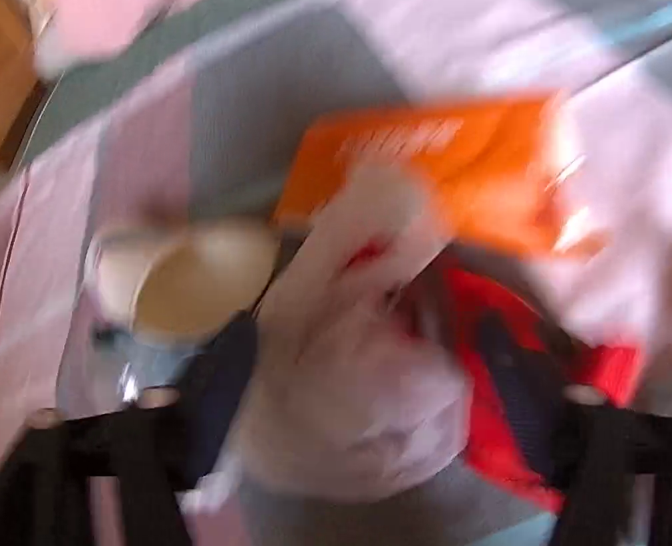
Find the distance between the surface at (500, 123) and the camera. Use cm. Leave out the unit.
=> 12.9
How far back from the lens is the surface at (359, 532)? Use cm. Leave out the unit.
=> 13.2
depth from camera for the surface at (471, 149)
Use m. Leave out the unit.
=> 0.134
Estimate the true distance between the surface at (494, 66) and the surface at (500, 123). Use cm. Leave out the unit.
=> 10.2
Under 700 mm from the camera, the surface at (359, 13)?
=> yes
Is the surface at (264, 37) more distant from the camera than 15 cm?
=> yes
